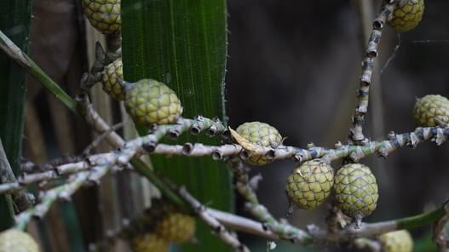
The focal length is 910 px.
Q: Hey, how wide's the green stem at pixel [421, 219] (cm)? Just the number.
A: 0.4
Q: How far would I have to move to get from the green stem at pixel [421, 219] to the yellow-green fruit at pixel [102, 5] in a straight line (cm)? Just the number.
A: 12.4
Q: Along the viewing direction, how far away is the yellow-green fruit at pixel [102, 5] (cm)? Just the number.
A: 28.5
